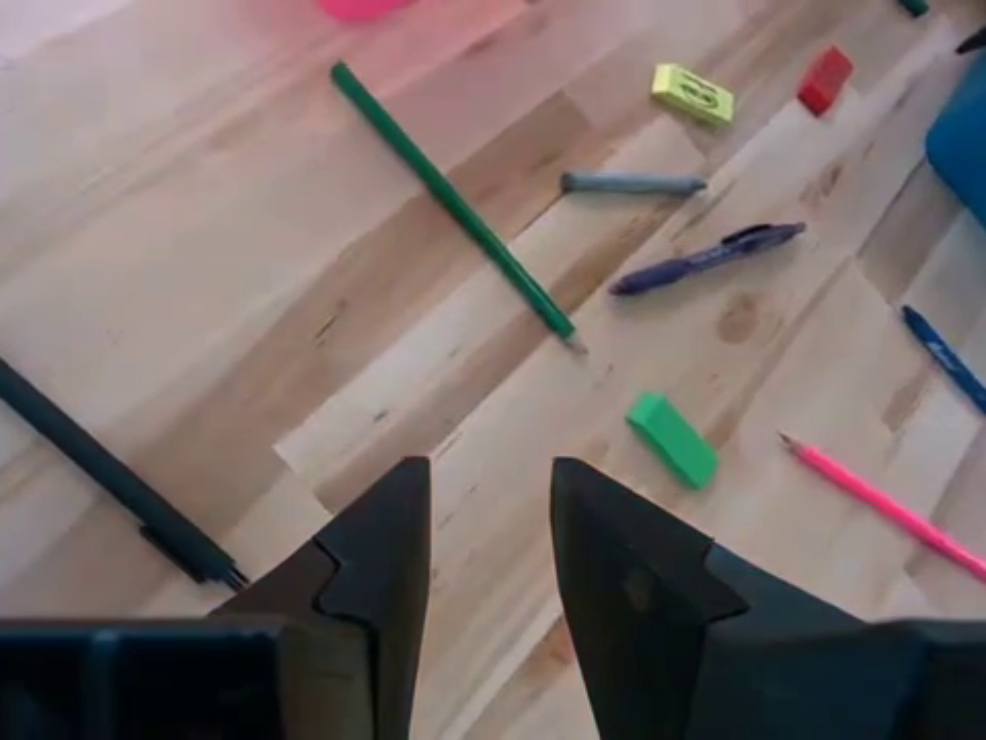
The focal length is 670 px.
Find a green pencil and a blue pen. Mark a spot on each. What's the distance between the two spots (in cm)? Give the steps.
Green pencil: at (383, 122), depth: about 30.2 cm
Blue pen: at (917, 321), depth: about 39.6 cm
Gap in the image plane: about 32.3 cm
Depth gap = 39.6 - 30.2 = 9.4 cm
Total distance = sqrt(gap in the image plane^2 + depth gap^2) = sqrt(32.3^2 + 9.4^2) = 33.6 cm
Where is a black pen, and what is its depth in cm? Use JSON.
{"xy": [169, 531], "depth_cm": 23.5}
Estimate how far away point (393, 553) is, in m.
0.072
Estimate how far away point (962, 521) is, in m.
0.377
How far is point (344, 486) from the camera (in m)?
0.264
